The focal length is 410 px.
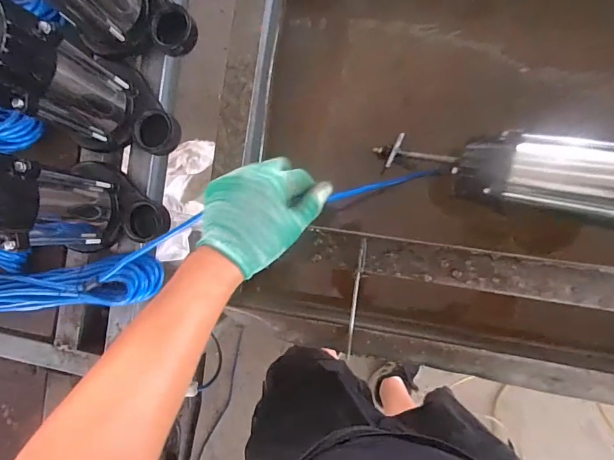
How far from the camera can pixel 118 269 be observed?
0.49 m

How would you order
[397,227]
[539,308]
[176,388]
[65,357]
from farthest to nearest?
[397,227] → [539,308] → [65,357] → [176,388]

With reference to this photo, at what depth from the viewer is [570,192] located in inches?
19.54

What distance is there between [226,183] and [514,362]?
0.40 meters

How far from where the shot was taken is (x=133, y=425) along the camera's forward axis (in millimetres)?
298

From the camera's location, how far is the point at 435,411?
2.222 ft

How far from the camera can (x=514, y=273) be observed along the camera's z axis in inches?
20.50

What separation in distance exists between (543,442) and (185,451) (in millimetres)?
1052

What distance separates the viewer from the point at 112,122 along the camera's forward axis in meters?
0.49

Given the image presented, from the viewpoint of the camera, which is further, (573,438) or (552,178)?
(573,438)

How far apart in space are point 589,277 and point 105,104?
0.60m

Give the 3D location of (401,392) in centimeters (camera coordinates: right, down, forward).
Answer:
(25.3, 45.1, 115.9)

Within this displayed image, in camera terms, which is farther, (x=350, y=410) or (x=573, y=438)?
(x=573, y=438)

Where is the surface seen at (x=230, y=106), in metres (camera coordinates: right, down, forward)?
(-0.104, -0.162, 0.532)

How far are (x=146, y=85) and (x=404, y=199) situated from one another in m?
0.55

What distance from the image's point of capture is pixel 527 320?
757 mm

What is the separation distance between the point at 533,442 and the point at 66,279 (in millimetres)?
1348

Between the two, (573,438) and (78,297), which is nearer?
(78,297)

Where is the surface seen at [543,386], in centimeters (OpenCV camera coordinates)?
(27.6, 18.7, 52.2)

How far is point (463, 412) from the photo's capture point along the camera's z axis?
710 mm

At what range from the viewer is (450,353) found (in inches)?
20.66

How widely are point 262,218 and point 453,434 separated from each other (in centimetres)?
47.1

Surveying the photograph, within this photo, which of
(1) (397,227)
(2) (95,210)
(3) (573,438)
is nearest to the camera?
(2) (95,210)
